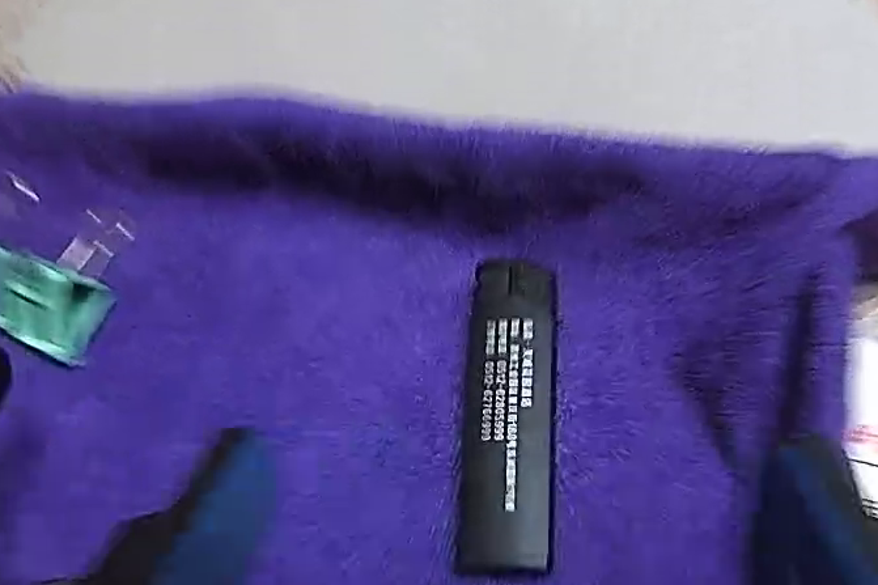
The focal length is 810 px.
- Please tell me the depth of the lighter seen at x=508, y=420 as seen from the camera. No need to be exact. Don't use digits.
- eighteen centimetres
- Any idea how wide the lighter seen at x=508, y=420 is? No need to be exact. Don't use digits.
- two centimetres
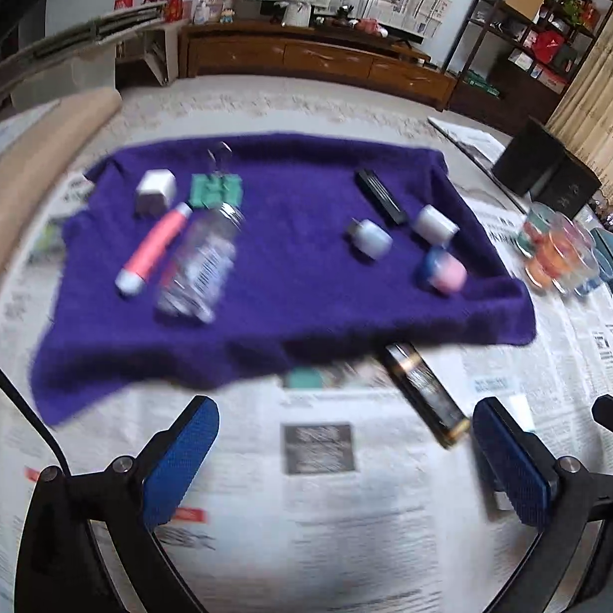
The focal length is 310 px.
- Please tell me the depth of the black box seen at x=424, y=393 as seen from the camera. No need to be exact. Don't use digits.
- eighteen centimetres
